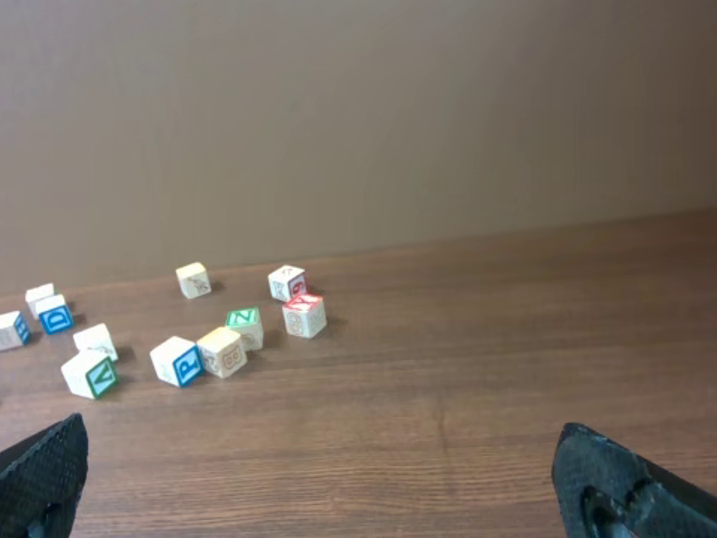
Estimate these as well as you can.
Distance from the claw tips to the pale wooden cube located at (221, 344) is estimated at 0.343 meters.
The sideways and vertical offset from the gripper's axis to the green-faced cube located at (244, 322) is 0.074 meters left and 0.163 meters down.
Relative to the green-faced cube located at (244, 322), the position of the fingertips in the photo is lower.
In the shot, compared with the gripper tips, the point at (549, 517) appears lower.
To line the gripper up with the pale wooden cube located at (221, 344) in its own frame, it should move 0.089 meters left and 0.167 meters down.
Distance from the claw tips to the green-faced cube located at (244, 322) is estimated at 0.367 meters.
